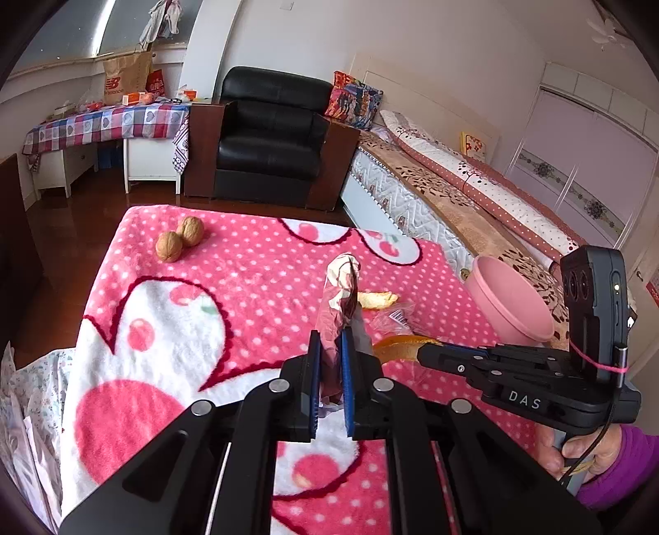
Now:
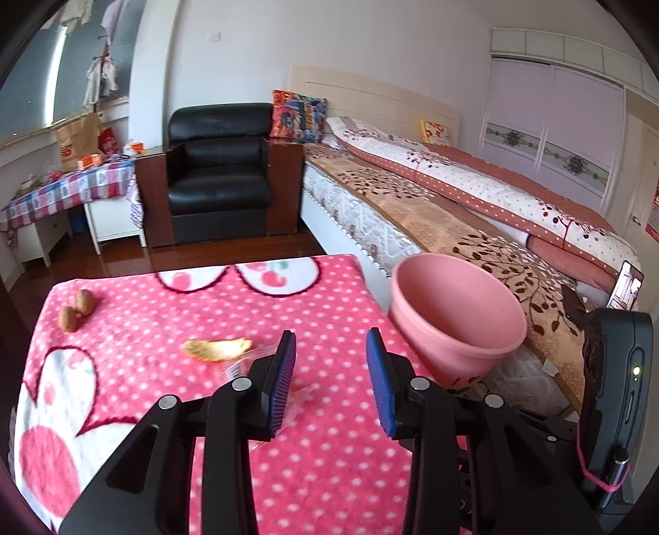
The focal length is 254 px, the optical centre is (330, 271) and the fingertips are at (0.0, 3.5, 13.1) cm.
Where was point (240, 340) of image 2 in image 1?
[388, 294]
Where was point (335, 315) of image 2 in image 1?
[438, 288]
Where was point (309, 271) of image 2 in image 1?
[414, 249]
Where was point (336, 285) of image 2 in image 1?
[433, 265]
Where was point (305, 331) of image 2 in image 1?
[422, 296]
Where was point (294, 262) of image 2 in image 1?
[401, 239]
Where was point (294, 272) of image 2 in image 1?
[403, 246]
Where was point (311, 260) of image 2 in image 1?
[412, 240]
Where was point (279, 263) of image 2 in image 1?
[390, 236]
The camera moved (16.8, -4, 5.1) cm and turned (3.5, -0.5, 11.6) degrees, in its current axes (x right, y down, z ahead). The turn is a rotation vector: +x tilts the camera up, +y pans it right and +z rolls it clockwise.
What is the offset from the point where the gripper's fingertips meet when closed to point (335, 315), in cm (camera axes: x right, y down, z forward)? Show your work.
In image 1: (438, 288)
Lens distortion: too large to triangulate
Estimated depth ≈ 31.0 cm
Right of the camera ≈ 0.5 cm
Down from the camera ≈ 5.5 cm
Offset = (right, down, depth) − fingertips = (0.5, 5.5, 31.0) − (0.0, 3.5, 13.1) = (0.5, 2.0, 17.9) cm
Would closing now pinch that exact spot? no
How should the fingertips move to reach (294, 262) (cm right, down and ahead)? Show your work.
In image 1: (401, 239)
Lens distortion: small
With the camera's turn undone = (401, 239) rotated by (-3.5, 0.5, -11.6) degrees = (397, 241)
Shift in x = 397 − 294 = 103 px
Pixels from centre = 397 − 330 = 67 px
Depth = (focal length × move right − pixels from centre × move ahead) ÷ shift = (254 × 16.8 − 67 × 5.1) ÷ 103 = (4267.2 − 341.7) ÷ 103 = 3925.5 ÷ 103 = 38.1 cm
Right of the camera = (x − centre x) × depth ÷ focal length = (294 − 330) × 38.1 ÷ 254 = -5.4 cm
Down from the camera = (y − centre y) × depth ÷ focal length = (262 − 271) × 38.1 ÷ 254 = -1.4 cm
Offset = (right, down, depth) − fingertips = (-5.4, -1.4, 38.1) − (0.0, 3.5, 13.1) = (-5.4, -4.9, 25.0) cm
Would closing now pinch that exact spot? no
